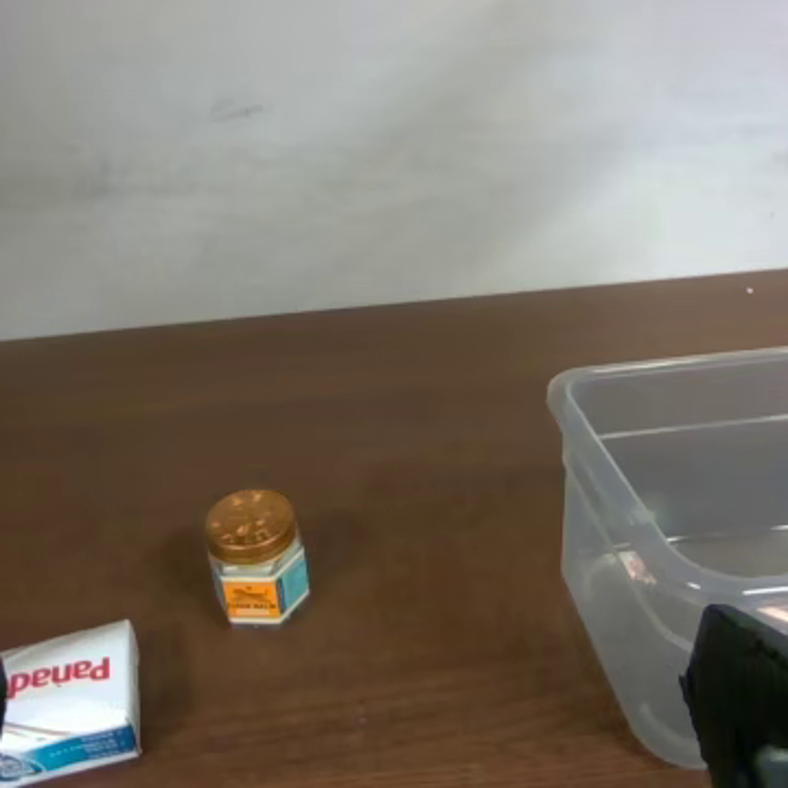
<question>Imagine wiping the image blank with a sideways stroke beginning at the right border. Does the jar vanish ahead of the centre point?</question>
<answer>no</answer>
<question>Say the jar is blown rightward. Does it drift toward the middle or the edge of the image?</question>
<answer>the middle</answer>
